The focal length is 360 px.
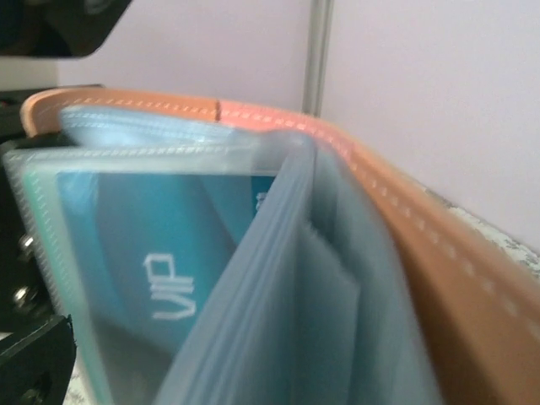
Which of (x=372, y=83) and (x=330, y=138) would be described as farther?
(x=372, y=83)

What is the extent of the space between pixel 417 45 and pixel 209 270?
0.62 m

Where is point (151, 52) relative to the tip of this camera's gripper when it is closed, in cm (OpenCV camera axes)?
(-17.1, -25.9, 43.3)

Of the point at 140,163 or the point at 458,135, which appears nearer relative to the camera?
the point at 140,163

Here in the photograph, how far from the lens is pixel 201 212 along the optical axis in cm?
7.9

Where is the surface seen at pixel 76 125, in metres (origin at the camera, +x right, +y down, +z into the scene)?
(-0.053, -0.021, 0.094)

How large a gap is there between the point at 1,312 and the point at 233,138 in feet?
0.29

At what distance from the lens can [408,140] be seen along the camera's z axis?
0.68m

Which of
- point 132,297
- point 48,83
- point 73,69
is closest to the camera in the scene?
point 132,297

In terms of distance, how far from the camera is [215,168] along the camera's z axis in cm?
7.6

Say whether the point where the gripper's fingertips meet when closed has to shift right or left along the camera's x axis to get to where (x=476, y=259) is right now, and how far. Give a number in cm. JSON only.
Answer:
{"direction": "right", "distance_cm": 4.2}

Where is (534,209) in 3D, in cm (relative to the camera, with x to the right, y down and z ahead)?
(38.5, 1.1, 56.3)

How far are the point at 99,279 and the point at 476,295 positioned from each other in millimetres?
84

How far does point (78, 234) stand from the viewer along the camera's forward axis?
8.6 centimetres

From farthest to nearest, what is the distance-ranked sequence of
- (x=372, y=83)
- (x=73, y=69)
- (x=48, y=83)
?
1. (x=372, y=83)
2. (x=73, y=69)
3. (x=48, y=83)

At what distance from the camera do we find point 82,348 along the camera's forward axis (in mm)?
101

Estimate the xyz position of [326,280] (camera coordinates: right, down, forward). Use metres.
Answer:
(0.011, 0.015, 0.070)

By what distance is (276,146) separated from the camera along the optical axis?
3.07 inches

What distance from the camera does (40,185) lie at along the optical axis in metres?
0.08

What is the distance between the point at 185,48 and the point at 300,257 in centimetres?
56.8

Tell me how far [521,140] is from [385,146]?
232mm

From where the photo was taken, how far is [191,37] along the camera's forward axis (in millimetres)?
556

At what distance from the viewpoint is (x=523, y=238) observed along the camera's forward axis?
0.59m

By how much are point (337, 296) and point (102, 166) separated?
0.188 ft

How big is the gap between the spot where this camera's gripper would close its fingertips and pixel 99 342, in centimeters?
4.2

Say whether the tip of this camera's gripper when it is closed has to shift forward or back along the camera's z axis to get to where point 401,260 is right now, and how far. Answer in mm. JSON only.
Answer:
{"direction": "back", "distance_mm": 20}

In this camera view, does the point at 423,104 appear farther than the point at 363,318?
Yes
